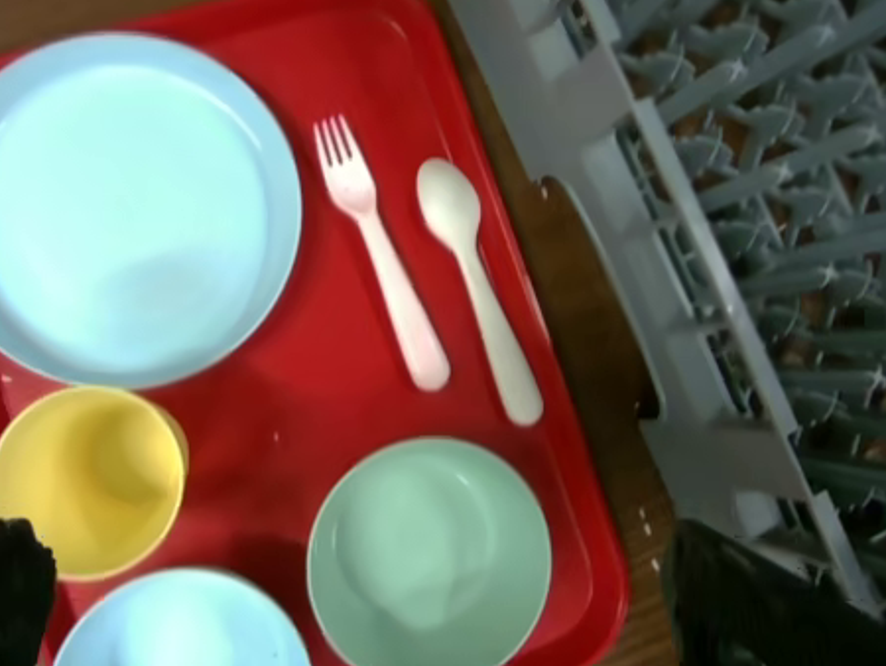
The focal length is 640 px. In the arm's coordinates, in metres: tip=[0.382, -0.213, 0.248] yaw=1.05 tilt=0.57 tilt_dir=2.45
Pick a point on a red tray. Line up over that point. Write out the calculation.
Red tray: pixel (258, 444)
Spot straight below the gripper: (306, 436)
Gap right in the picture ≈ -0.025 m
Gap up in the picture ≈ -0.004 m
Picture right, in the arm's axes = (cos(yaw), sin(yaw)) = (cos(1.05), sin(1.05)) = (0.498, 0.867)
Picture up, in the arm's axes = (-sin(yaw), cos(yaw)) = (-0.867, 0.498)
Move = gap right * picture right + gap up * picture up = -0.025 * (0.498, 0.867) + (-0.004) * (-0.867, 0.498) = (-0.009, -0.024) m
New position = tip + move = (0.382, -0.213) + (-0.009, -0.024) = (0.373, -0.237) m
Distance to move = sqrt((-0.009)^2 + (-0.024)^2) = 0.026 m
Lined up already (within 0.02 m)? 0.026 >= 0.02, so no
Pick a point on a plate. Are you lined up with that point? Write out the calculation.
Plate: pixel (117, 207)
Spot straight below the gripper: (306, 436)
Gap right in the picture ≈ -0.103 m
Gap up in the picture ≈ 0.122 m
Picture right, in the arm's axes = (cos(yaw), sin(yaw)) = (cos(1.05), sin(1.05)) = (0.498, 0.867)
Picture up, in the arm's axes = (-sin(yaw), cos(yaw)) = (-0.867, 0.498)
Move = gap right * picture right + gap up * picture up = -0.103 * (0.498, 0.867) + 0.122 * (-0.867, 0.498) = (-0.157, -0.029) m
New position = tip + move = (0.382, -0.213) + (-0.157, -0.029) = (0.225, -0.242) m
Distance to move = sqrt((-0.157)^2 + (-0.029)^2) = 0.160 m
Lined up (within 0.02 m)? 0.160 >= 0.02, so no
